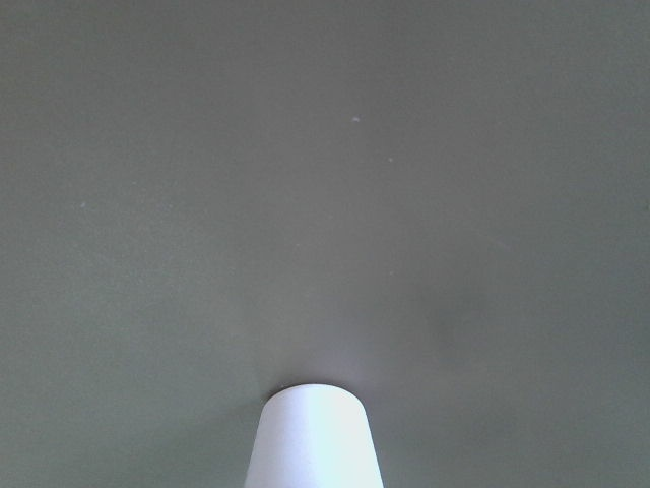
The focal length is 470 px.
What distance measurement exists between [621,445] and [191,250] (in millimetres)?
313

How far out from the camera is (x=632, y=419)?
299 mm

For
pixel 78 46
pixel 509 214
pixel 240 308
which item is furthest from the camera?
pixel 240 308

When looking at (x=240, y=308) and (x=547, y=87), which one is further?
(x=240, y=308)

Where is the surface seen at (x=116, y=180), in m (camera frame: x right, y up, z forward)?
(-0.081, 0.026, 0.183)

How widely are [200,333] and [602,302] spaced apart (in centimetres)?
20.0

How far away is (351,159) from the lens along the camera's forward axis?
18.0cm

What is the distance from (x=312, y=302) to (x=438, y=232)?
68mm

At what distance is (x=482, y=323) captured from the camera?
0.240 metres

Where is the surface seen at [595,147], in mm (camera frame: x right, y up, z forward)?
(103, 38, 180)

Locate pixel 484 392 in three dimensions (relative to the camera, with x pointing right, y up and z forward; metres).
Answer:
(0.093, -0.085, 0.276)

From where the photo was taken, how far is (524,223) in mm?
201

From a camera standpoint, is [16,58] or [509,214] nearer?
[16,58]

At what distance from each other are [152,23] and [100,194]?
0.071 meters

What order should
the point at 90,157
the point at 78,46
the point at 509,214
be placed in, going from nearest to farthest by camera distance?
the point at 78,46
the point at 90,157
the point at 509,214

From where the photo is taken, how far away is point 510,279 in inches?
8.69

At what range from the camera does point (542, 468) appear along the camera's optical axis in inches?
13.20

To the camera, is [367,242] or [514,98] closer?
[514,98]

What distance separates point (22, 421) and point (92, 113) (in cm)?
21.4

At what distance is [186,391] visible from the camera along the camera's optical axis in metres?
0.267

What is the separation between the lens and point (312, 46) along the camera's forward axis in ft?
0.508

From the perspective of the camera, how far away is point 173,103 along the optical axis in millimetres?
165

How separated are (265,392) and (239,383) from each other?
0.056 ft
